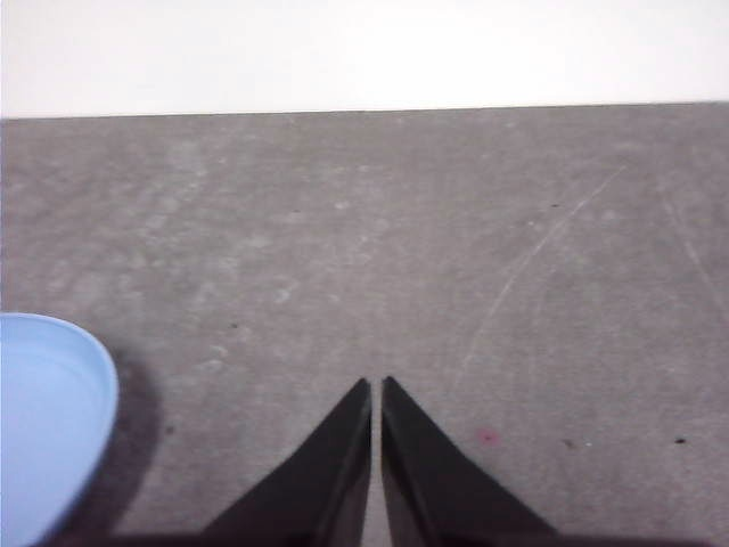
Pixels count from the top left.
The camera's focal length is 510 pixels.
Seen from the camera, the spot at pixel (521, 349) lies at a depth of 304 mm.
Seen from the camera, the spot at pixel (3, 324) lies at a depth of 300 mm.
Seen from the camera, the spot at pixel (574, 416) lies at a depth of 263 mm.
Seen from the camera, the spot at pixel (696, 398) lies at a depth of 271 mm.
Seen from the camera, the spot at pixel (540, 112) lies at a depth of 666 mm.
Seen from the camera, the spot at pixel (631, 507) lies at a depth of 222 mm.
